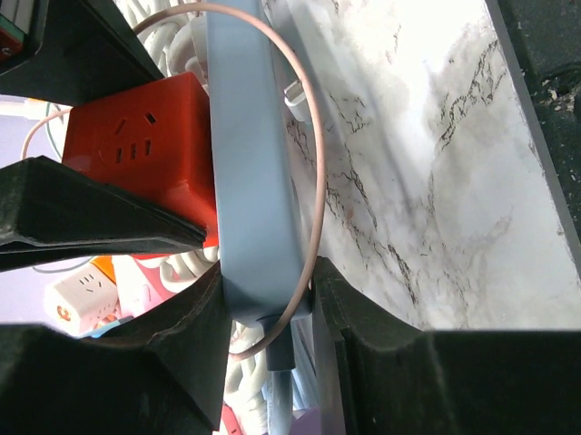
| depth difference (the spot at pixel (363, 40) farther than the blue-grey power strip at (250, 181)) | 4.1 centimeters |
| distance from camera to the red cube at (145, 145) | 13.6 centimeters |
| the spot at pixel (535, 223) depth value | 12.9 centimeters |
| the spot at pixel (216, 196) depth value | 13.0 centimeters |
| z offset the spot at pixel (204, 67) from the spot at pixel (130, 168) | 3.9 centimeters |
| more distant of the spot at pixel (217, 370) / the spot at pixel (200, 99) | The spot at pixel (200, 99) |
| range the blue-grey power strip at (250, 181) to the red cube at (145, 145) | 4.4 centimeters |
